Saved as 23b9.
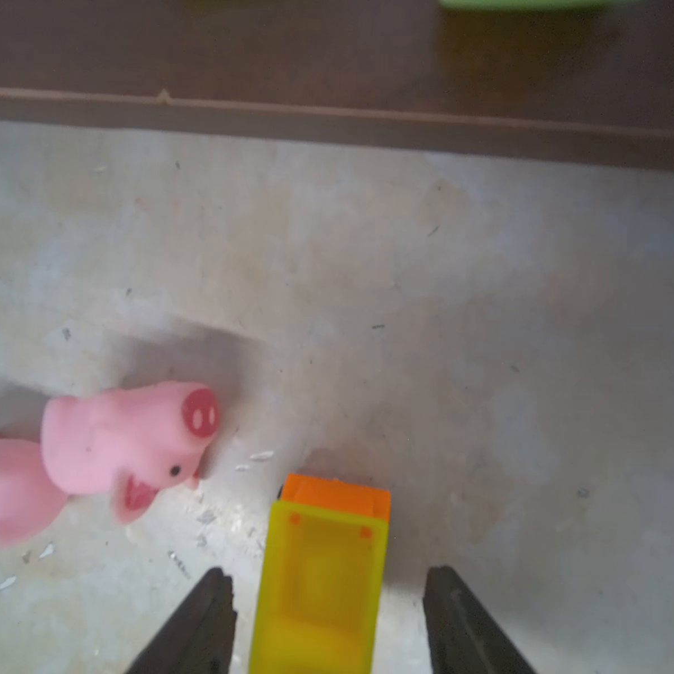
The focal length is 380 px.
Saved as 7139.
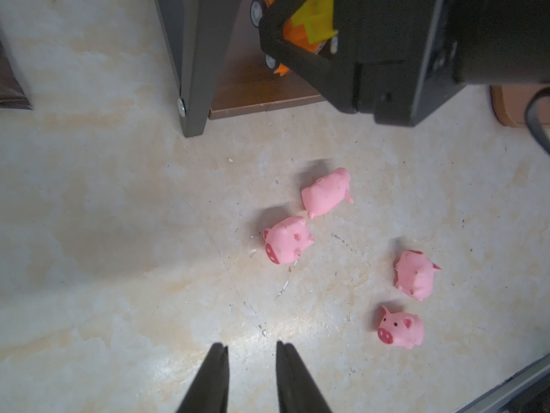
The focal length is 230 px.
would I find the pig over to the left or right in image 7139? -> right
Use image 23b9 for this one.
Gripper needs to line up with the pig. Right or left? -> left
